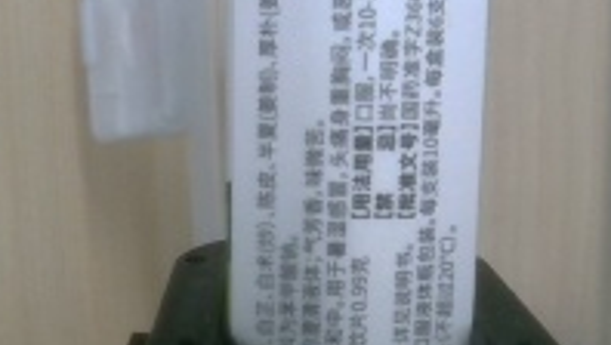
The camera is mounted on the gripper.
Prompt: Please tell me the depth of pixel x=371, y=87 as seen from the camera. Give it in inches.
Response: About 3.0 inches from the camera.

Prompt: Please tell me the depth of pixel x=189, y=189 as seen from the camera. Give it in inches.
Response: About 10.8 inches from the camera.

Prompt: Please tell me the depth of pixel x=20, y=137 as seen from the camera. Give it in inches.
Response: About 10.4 inches from the camera.

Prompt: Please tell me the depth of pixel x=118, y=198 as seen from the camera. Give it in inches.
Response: About 10.6 inches from the camera.

